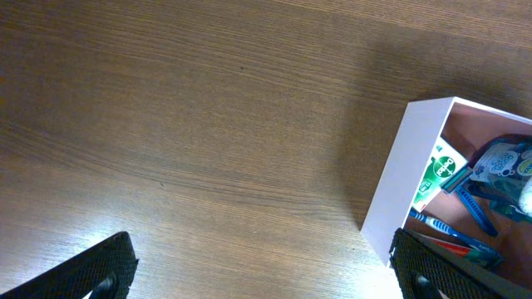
| hand lateral shift for the toothbrush located at x=431, y=221 | right 219 mm |
| gap fingertips the box located at x=455, y=119 | 364 mm |
| viewer distance to the toothbrush located at x=431, y=221 | 359 mm |
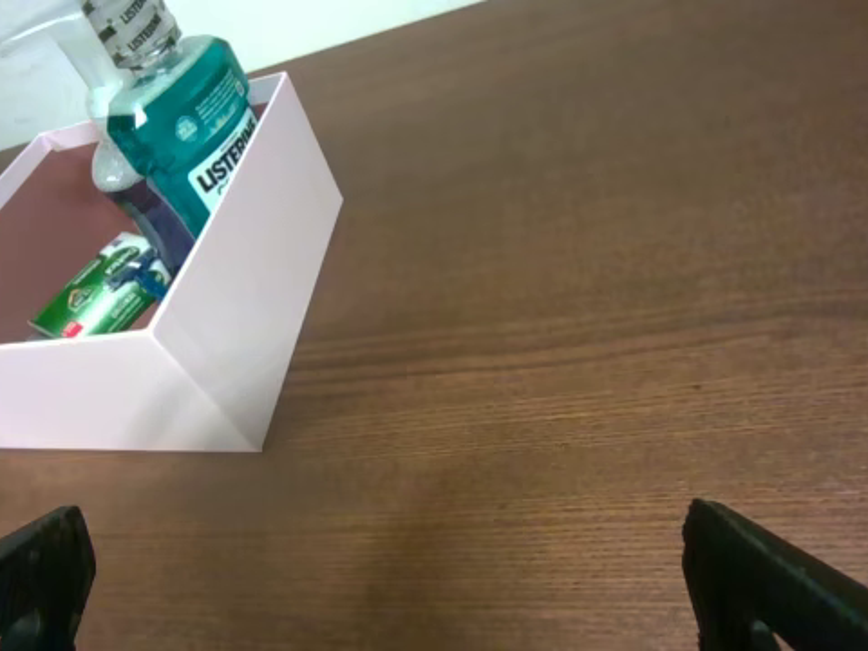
| hand lateral shift for the toothpaste tube | left 170 mm |
| gap fingertips the mouthwash bottle located at x=183, y=123 | 229 mm |
| viewer distance to the toothpaste tube | 363 mm |
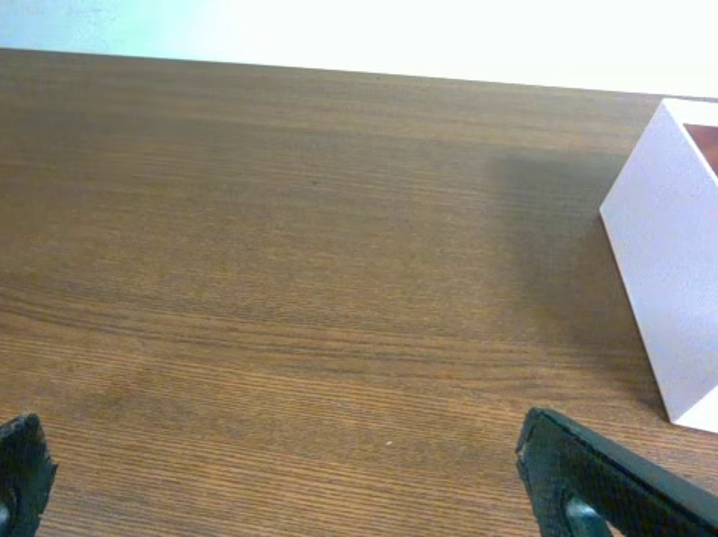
| hand lateral shift for the box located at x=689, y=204 | right 223 mm |
| viewer distance to the box | 273 mm |
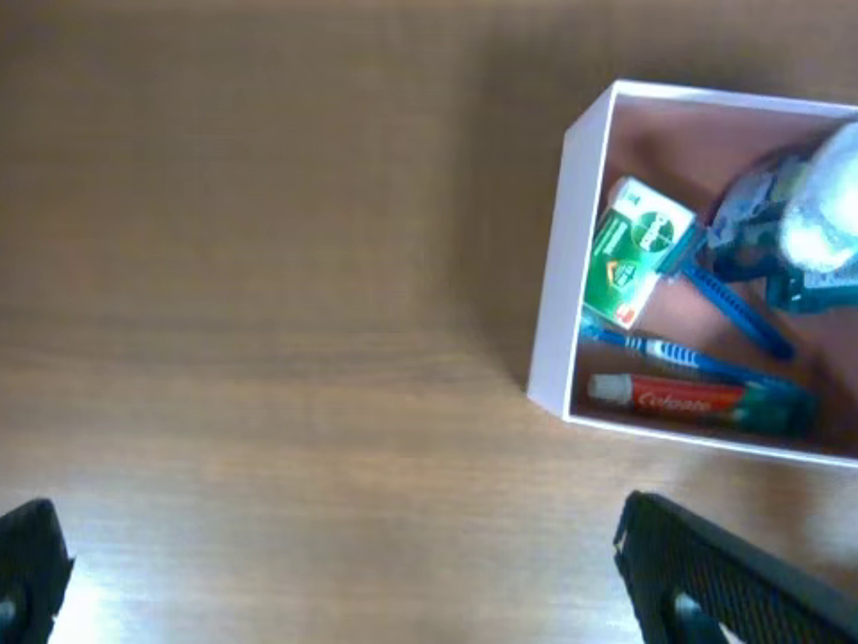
| hand lateral shift for the box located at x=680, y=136 | right 225 mm |
| viewer distance to the toothpaste tube located at x=755, y=408 | 389 mm |
